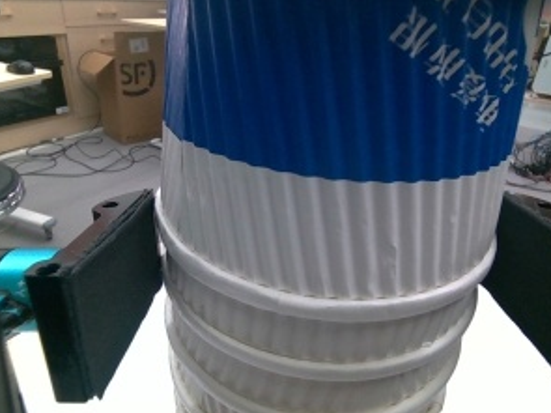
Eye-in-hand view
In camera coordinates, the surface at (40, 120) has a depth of 96 in.
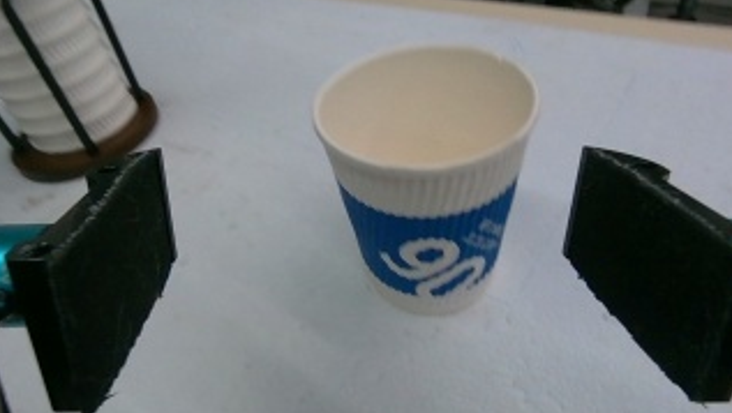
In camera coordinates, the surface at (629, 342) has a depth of 8 in.
